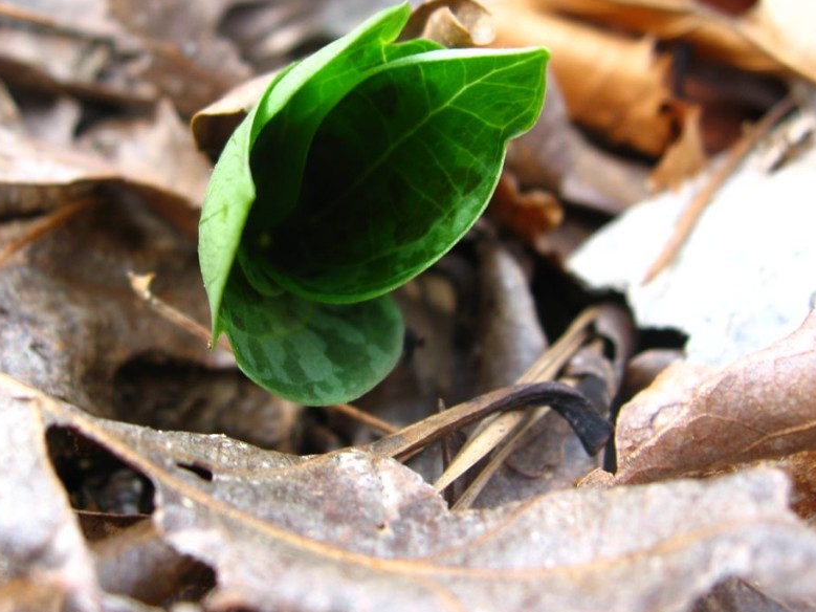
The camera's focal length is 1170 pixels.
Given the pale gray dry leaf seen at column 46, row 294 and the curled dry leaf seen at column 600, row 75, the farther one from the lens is the curled dry leaf.
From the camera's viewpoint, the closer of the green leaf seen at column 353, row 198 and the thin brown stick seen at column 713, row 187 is the green leaf.
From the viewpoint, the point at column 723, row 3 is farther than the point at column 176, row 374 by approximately 1.2 in.
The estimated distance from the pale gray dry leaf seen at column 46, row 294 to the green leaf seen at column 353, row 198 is 1.5 in.
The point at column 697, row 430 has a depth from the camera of 4.7 in.
